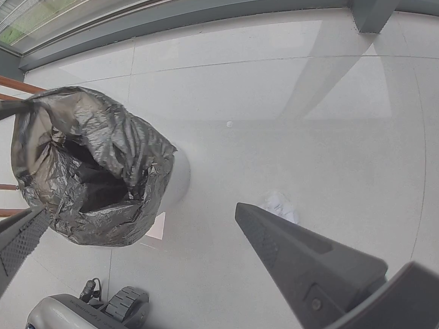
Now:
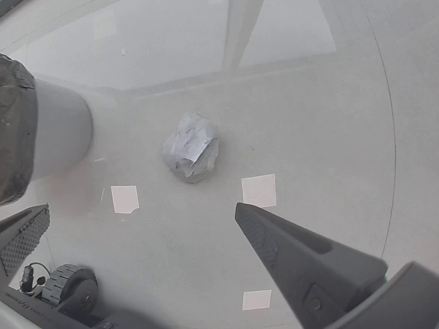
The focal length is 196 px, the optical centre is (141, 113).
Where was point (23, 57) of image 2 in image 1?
[125, 95]
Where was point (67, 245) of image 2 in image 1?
[131, 269]
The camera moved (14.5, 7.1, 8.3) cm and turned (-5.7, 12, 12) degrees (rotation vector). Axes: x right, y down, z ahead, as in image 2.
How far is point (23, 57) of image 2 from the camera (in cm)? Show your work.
In image 1: (125, 95)
Lens distortion: too large to triangulate
Estimated depth ≈ 49.9 cm
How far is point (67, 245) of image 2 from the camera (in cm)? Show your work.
In image 1: (131, 269)
Lens distortion: too large to triangulate
Estimated depth ≈ 41.8 cm
